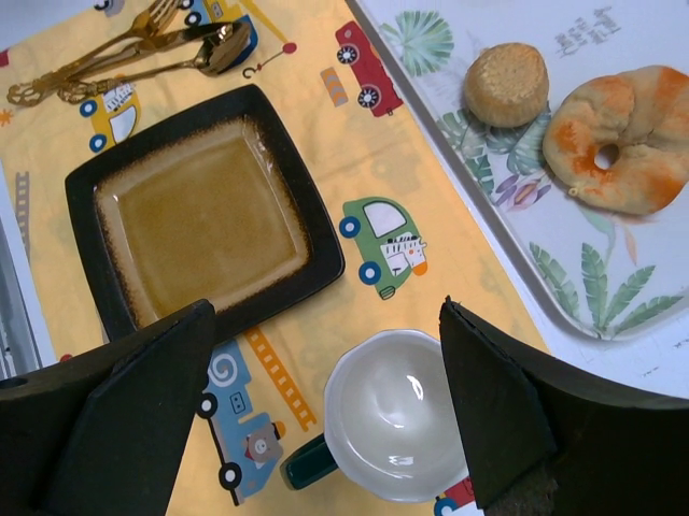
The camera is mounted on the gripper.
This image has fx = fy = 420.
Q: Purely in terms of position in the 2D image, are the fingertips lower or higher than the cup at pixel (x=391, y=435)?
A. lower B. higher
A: B. higher
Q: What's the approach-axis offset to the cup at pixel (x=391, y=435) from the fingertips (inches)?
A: 0.5 inches
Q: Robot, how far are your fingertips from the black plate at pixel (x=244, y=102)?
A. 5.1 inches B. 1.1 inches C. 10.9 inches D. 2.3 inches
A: C. 10.9 inches
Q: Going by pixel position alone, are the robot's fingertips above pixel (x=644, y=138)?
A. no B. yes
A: A. no
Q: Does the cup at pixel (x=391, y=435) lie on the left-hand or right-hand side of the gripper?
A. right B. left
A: A. right
